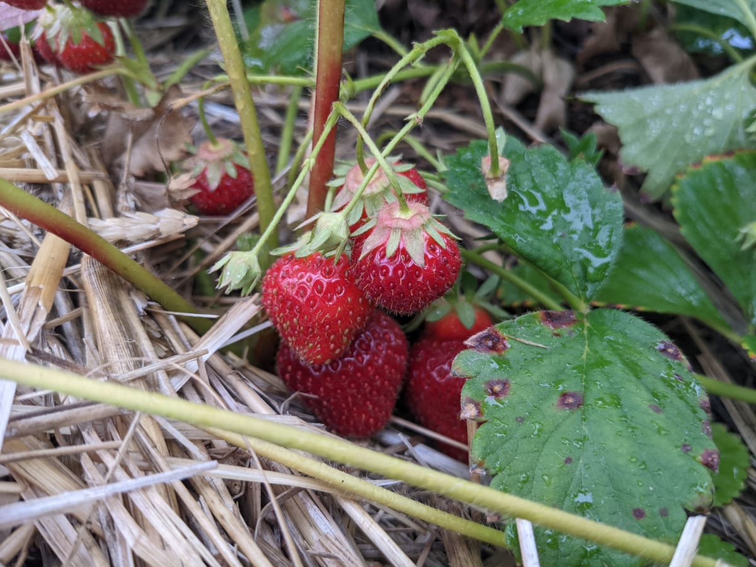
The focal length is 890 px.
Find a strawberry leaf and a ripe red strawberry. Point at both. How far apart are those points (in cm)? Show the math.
Strawberry leaf: pixel (544, 211), depth ≈ 25.1 cm
Ripe red strawberry: pixel (353, 379), depth ≈ 25.3 cm
Difference in the image plane ≈ 7.2 cm
Depth difference = 25.3 − 25.1 = 0.2 cm
Straight-line distance = √(difference in the image plane² + depth difference²) = √(7.2² + 0.2²) = 7.2 cm
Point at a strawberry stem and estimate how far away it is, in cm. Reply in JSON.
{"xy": [205, 122], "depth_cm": 26.4}
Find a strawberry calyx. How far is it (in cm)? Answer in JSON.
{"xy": [404, 230], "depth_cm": 21.9}
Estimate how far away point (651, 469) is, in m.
0.217
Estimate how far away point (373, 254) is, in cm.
22.1
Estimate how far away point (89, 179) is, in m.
0.276
